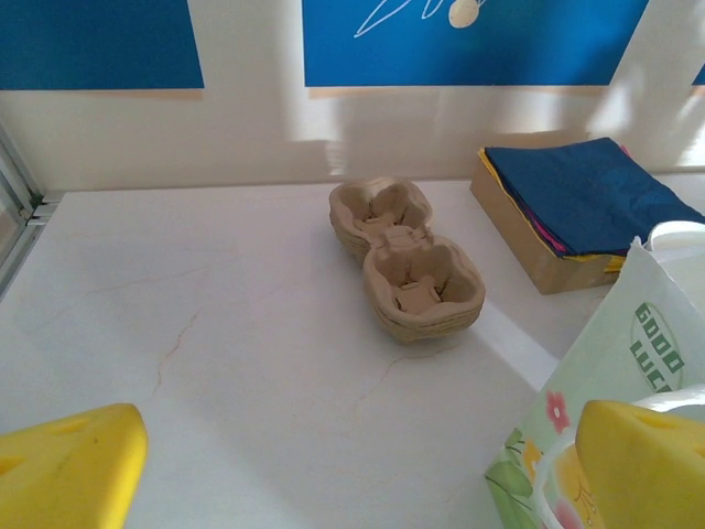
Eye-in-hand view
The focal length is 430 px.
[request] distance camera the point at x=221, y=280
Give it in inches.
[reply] approximately 19.1in
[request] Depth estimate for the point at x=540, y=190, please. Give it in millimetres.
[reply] approximately 510mm
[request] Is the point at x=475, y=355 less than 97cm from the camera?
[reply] yes
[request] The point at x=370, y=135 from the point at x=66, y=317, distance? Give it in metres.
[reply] approximately 0.429m
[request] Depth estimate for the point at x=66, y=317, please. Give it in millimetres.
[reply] approximately 441mm
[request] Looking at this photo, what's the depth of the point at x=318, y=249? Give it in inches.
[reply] approximately 20.7in
